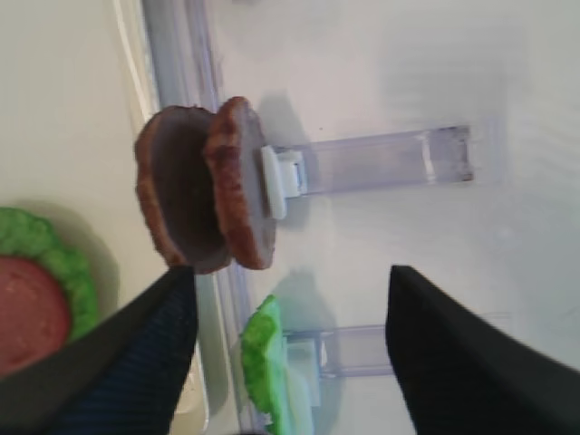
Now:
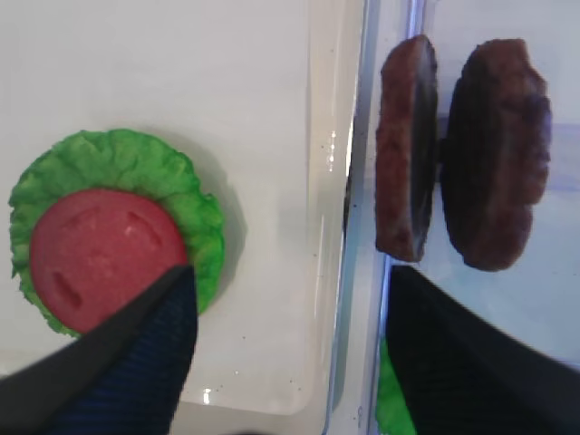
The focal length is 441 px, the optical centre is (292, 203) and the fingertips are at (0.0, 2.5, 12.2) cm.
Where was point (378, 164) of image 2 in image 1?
[142, 210]
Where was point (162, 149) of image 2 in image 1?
[26, 217]
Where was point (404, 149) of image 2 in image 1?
[151, 198]
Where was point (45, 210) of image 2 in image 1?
out of view
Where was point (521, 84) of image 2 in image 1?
[216, 139]
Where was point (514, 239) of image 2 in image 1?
[245, 247]
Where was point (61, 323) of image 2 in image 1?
out of view
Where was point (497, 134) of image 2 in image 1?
[211, 176]
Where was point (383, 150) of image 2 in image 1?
[142, 201]
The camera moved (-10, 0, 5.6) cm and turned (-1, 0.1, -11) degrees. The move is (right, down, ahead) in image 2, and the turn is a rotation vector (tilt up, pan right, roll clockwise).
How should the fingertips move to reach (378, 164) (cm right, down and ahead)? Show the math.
Match in image 1: (142, 210)
Lens distortion: small
Corrected for the turn = (142, 210) rotated by (1, -0.1, 11) degrees = (143, 173)
Parallax in x = 143 - 378 = -235 px
Pixels from centre = 143 - 292 = -149 px
Depth = (focal length * move right - pixels from centre * move ahead) / parallax = (441 * (-10) - (-149) * 5.6) / (-235) = (-4410 - (-834.4)) / (-235) = -3575.6 / (-235) = 15.2 cm
Right of the camera = (x - centre x) * depth / focal length = (378 - 292) * 15.2 / 441 = 3.0 cm
Down from the camera = (y - centre y) * depth / focal length = (164 - 203) * 15.2 / 441 = -1.3 cm
Offset = (right, down, depth) - fingertips = (3.0, -1.3, 15.2) - (0.0, 2.5, 12.2) = (3.0, -3.8, 3.0) cm
Between the fingers? no
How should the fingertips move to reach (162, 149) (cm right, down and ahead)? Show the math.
Match in image 1: (26, 217)
Lens distortion: small
Corrected for the turn = (26, 217) rotated by (1, -0.1, 11) degrees = (28, 158)
Parallax in x = 28 - 162 = -134 px
Pixels from centre = 28 - 292 = -264 px
Depth = (focal length * move right - pixels from centre * move ahead) / parallax = (441 * (-10) - (-264) * 5.6) / (-134) = (-4410 - (-1478.4)) / (-134) = -2931.6 / (-134) = 21.9 cm
Right of the camera = (x - centre x) * depth / focal length = (162 - 292) * 21.9 / 441 = -6.5 cm
Down from the camera = (y - centre y) * depth / focal length = (149 - 203) * 21.9 / 441 = -2.7 cm
Offset = (right, down, depth) - fingertips = (-6.5, -2.7, 21.9) - (0.0, 2.5, 12.2) = (-6.5, -5.2, 9.7) cm
Between the fingers? no
